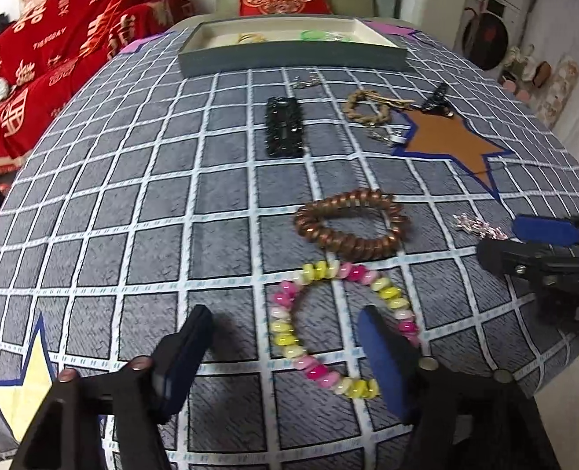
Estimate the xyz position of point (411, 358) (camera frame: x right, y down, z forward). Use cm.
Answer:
(4.1, 4.1, 7.7)

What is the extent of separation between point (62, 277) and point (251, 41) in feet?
1.25

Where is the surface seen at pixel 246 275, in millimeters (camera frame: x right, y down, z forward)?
(-22, 21, 136)

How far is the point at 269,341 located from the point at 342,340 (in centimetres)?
3.4

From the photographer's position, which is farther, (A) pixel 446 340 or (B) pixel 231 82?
(B) pixel 231 82

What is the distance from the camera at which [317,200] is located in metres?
0.15

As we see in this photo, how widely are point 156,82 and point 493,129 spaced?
1.361 ft

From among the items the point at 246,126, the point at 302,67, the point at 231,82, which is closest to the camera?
the point at 246,126

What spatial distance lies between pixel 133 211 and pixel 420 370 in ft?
0.59

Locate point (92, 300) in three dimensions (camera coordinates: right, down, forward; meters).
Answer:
(-0.113, 0.038, 0.123)

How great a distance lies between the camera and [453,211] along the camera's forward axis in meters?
0.16

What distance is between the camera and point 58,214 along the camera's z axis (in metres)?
0.16

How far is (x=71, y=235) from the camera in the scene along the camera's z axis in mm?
148

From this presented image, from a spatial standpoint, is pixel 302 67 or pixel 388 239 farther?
pixel 302 67

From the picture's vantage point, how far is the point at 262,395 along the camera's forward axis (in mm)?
103

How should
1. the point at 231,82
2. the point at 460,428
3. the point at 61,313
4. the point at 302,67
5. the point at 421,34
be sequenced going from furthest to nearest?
the point at 421,34, the point at 302,67, the point at 231,82, the point at 61,313, the point at 460,428

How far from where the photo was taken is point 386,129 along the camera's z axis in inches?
8.30

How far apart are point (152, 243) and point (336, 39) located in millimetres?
409

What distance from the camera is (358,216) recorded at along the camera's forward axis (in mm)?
157

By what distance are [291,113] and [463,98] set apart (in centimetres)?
25.1

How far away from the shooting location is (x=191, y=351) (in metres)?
0.09

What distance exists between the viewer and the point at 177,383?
6.9 centimetres

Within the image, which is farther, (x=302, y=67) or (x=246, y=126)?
(x=302, y=67)
